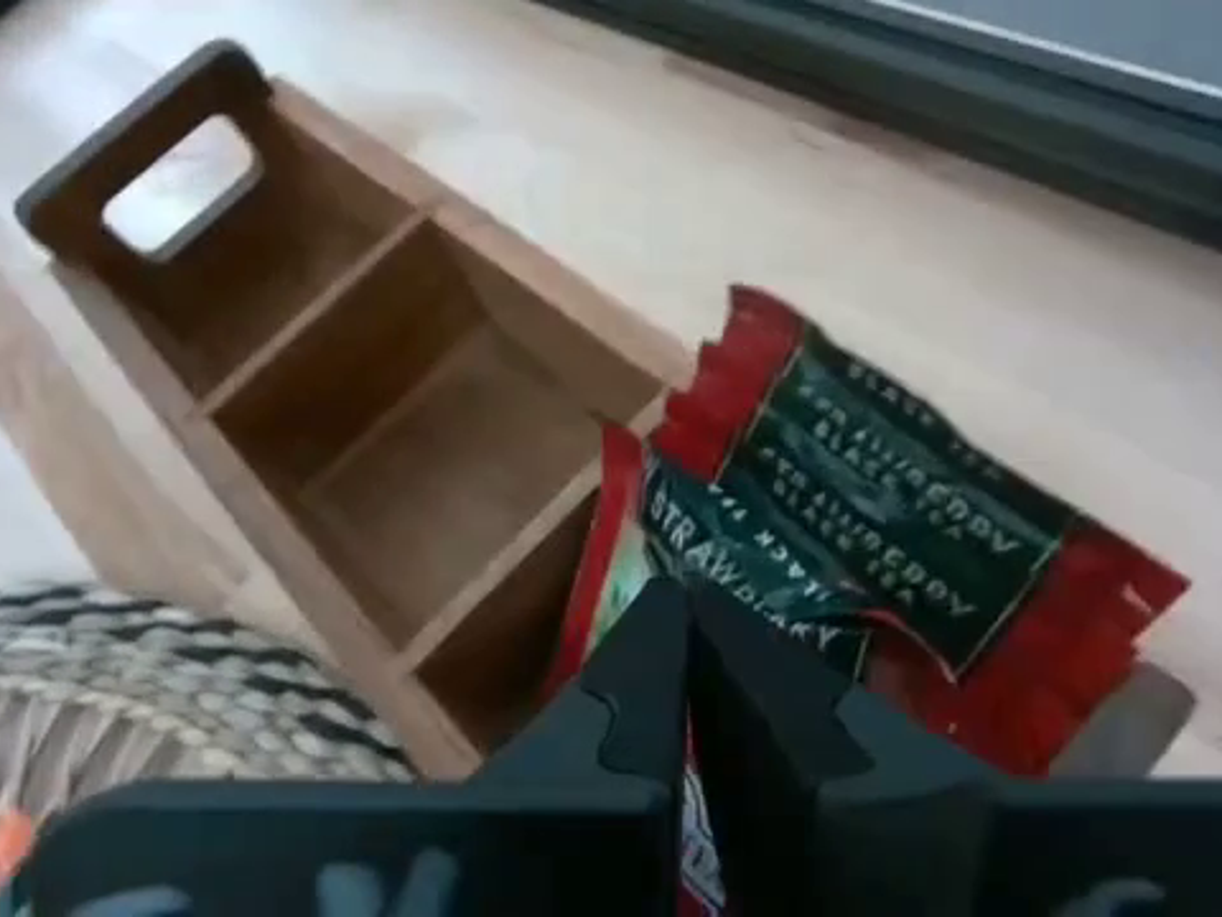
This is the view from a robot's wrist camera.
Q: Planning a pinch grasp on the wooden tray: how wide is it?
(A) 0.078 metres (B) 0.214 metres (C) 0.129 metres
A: A
